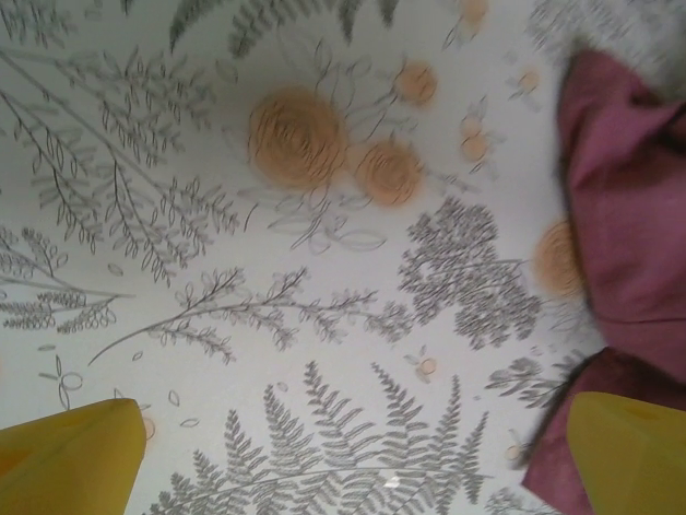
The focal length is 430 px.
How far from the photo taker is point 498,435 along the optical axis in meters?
0.21

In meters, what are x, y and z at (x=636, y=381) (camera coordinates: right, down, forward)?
(0.150, 0.063, 0.213)

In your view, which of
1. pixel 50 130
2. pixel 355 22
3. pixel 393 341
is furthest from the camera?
pixel 393 341

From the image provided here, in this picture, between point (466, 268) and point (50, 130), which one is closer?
point (50, 130)

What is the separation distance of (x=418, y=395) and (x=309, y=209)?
0.329ft

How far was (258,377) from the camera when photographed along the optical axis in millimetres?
176

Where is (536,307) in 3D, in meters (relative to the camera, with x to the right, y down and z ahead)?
(0.097, 0.025, 0.212)

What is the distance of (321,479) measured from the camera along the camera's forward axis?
7.44 inches

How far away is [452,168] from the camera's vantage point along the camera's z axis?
0.19 meters

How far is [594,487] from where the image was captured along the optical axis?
3.33 inches

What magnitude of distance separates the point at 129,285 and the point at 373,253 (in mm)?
97

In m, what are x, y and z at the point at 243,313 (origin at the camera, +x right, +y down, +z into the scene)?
(-0.040, 0.022, 0.171)

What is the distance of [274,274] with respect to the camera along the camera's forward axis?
0.17 meters

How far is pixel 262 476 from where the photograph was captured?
0.593 ft

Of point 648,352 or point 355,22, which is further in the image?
point 648,352

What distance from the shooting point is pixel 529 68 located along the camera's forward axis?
0.20 m

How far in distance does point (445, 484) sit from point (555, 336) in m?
0.09

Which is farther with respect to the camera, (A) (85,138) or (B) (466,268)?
(B) (466,268)

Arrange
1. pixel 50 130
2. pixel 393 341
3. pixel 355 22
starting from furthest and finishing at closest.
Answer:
pixel 393 341 → pixel 355 22 → pixel 50 130

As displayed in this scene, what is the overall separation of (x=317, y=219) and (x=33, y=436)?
12.0 cm

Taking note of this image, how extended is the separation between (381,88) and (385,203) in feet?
0.16

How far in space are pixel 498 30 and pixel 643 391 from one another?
18.9 centimetres

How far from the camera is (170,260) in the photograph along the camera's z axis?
16.1cm
